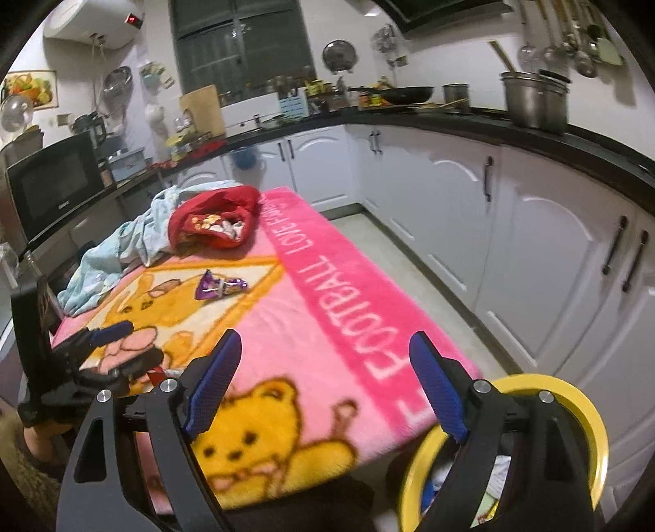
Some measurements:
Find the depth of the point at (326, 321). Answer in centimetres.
~29.8cm.
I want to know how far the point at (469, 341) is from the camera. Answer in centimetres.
~81.4cm.
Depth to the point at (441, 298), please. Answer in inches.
~40.2in.
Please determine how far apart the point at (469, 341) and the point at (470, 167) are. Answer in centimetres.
~61.9cm.
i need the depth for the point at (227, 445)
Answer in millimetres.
~182mm.
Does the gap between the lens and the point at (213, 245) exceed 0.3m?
Yes.
